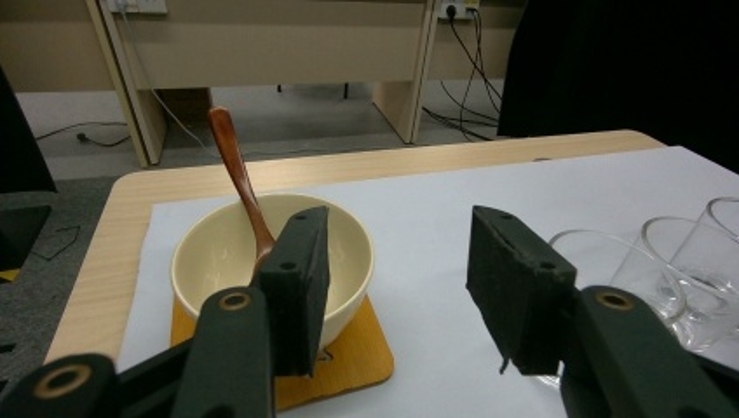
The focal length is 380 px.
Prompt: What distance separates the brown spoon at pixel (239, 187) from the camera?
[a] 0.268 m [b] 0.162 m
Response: a

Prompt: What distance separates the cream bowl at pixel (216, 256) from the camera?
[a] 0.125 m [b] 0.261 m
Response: b

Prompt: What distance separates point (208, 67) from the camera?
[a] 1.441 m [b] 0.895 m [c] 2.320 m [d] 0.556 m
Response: a

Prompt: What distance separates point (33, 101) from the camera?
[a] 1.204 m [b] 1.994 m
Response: b

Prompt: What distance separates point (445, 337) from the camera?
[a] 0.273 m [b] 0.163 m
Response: a

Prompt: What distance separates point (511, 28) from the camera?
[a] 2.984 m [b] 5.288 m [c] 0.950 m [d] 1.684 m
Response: d

